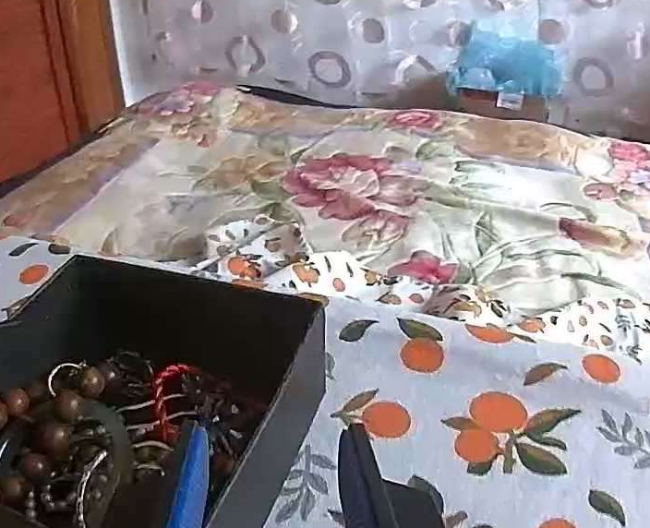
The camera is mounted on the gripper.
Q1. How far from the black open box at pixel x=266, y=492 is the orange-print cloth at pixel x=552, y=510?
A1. 11.7 centimeters

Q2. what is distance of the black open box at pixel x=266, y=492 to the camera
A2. 19.4 centimeters

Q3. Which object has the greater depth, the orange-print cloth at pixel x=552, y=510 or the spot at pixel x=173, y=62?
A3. the spot at pixel x=173, y=62

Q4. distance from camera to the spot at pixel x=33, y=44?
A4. 107.8 centimeters

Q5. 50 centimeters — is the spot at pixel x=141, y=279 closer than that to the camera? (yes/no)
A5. yes

